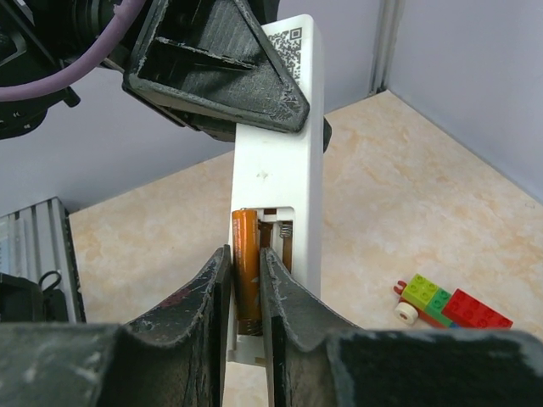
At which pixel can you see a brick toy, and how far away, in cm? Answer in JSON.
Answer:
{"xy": [451, 305], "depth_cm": 42.8}

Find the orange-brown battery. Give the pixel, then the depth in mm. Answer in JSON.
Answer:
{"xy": [245, 263], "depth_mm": 138}

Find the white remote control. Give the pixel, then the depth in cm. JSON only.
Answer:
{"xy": [281, 170], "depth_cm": 14.9}

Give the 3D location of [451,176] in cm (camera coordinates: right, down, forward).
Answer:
(31.1, -4.6, 64.6)

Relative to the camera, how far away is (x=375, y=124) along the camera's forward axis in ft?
2.464

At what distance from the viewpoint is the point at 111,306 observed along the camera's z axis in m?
0.527

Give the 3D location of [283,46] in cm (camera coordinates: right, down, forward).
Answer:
(0.5, -6.9, 16.1)

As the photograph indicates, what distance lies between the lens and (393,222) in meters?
0.592

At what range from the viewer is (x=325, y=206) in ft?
2.038

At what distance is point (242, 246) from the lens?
139mm

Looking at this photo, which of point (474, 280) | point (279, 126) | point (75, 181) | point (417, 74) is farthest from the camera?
point (417, 74)

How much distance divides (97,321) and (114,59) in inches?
18.02

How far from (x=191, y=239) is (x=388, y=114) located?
0.476 metres

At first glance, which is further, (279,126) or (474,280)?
(474,280)

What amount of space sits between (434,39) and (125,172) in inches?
25.02

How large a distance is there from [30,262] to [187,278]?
274mm

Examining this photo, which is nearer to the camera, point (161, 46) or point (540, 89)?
point (161, 46)

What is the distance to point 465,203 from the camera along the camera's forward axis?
23.92 inches

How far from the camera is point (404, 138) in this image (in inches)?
28.26

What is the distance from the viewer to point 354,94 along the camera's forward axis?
34.03 inches
